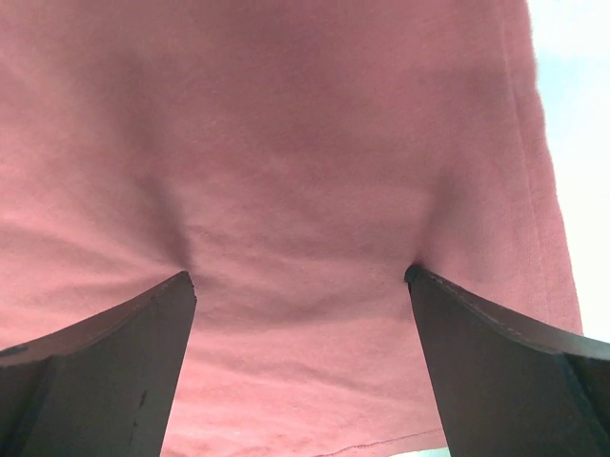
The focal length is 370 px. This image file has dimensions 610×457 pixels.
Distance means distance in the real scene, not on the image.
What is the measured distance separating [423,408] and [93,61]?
0.721 feet

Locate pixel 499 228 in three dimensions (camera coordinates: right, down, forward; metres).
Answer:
(0.073, -0.002, 0.138)

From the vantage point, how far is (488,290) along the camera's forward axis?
0.156m

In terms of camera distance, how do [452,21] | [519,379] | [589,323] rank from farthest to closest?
[589,323] → [452,21] → [519,379]

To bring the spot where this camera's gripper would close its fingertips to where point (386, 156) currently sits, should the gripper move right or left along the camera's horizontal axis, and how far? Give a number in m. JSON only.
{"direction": "right", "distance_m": 0.028}

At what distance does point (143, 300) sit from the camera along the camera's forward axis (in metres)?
0.110

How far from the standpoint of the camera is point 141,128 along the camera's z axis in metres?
0.122

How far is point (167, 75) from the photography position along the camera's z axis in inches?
4.45

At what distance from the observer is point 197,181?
5.24 inches

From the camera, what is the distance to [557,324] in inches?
6.50

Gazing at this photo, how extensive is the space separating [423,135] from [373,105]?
0.77 inches

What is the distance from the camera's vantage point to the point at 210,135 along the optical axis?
0.123 metres

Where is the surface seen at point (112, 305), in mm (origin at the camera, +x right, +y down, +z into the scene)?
(-85, 31, 162)

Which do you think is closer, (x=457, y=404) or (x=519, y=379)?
(x=519, y=379)

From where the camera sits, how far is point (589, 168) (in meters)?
0.123

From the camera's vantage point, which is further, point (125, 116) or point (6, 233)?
point (6, 233)

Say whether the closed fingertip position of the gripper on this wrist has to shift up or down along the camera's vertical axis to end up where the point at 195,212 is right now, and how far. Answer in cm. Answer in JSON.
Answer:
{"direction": "up", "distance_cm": 2.5}

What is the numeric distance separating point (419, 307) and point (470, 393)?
0.044 metres

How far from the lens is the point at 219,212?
0.140m

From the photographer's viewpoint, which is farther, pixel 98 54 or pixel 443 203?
pixel 443 203

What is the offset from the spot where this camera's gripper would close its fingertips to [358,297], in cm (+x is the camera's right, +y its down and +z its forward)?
(2.4, 1.0, 0.9)

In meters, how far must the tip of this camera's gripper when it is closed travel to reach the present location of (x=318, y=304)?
0.018

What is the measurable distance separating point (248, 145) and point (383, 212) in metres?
0.054

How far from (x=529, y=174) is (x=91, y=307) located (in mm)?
180

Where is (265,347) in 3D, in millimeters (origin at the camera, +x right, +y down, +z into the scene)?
(-20, 54, 178)

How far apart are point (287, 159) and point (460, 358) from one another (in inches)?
3.21

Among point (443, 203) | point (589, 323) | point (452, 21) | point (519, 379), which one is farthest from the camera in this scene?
point (589, 323)
